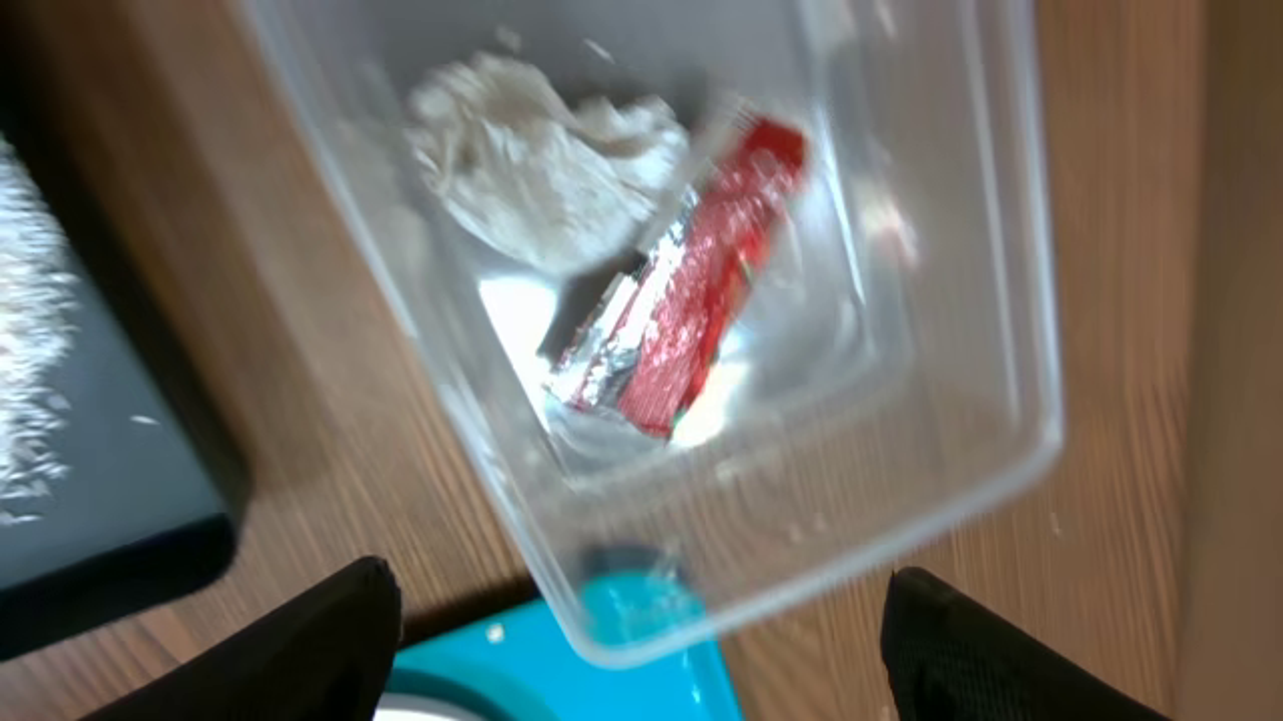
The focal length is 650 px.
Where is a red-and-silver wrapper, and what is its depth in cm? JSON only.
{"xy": [630, 373], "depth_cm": 25.8}
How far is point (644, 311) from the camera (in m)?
0.248
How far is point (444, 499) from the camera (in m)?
0.294
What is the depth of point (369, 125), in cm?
24.1
